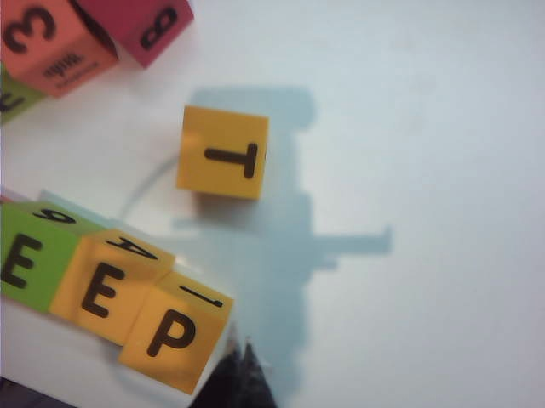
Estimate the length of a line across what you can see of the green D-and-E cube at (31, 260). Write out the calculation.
Actual size: about 6.7 cm
Endpoints: (14, 298), (57, 206)
Size in the image = sqrt((57 - 14)^2 + (298 - 206)^2) = 102 px
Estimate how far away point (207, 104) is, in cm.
27.8
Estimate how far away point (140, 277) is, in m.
0.234
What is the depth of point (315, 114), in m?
0.281
